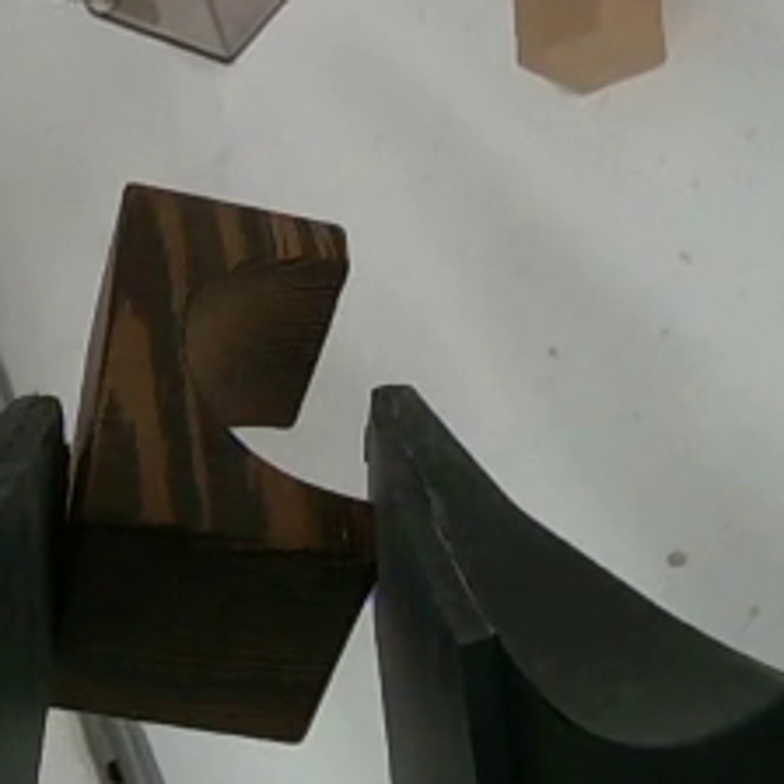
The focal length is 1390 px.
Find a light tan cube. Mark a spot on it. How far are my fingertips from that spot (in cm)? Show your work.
Where the fingertips would meet: at (220, 420), depth ≈ 14.9 cm
Light tan cube: at (586, 5), depth ≈ 37.3 cm
Ahead = object depth − fingertip depth = 37.3 − 14.9 = 22.4 cm
Right of the fingertips ≈ 9.1 cm
Down from the fingertips ≈ -8.3 cm
Straight-line distance = √(ahead² + right² + down²) = √(22.4² + 9.1² + (-8.3)²) = 25.6 cm
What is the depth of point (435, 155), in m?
0.45
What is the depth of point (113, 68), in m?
0.62
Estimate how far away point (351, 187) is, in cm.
47.6
